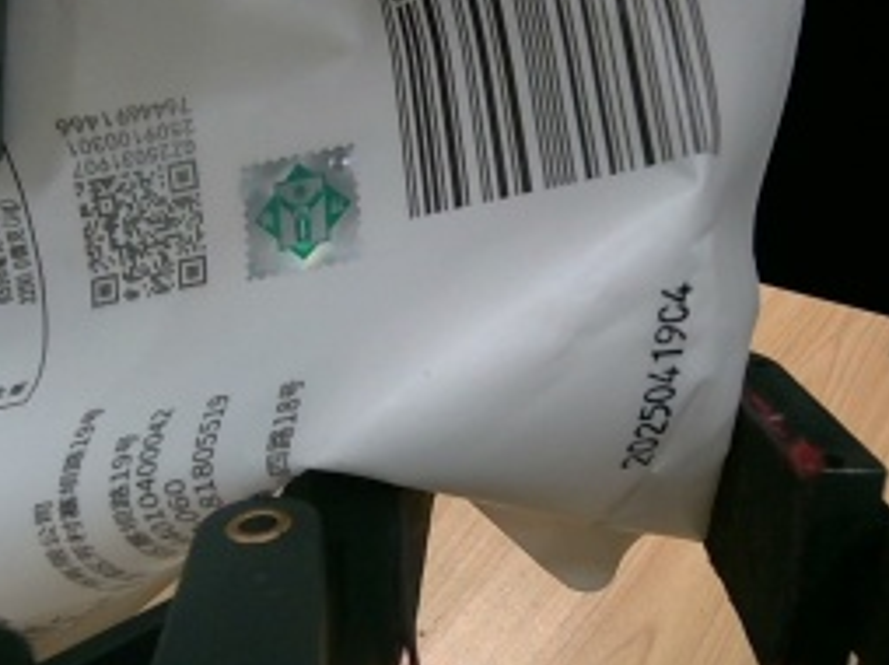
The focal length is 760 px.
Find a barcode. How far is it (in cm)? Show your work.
Pixel: (554, 92)
Edges: (397, 98), (706, 37)
Apparent span = sqrt((706 - 397)^2 + (98 - 37)^2) = 315 px
True span: about 2.8 cm
Depth = focal length * true span / apparent span = 760 * 2.8 / 315 = 6.8 cm
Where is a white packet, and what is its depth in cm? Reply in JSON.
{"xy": [344, 243], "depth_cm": 7.3}
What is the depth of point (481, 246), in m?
0.070
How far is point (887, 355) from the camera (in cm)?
33.7
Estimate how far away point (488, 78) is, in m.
0.069
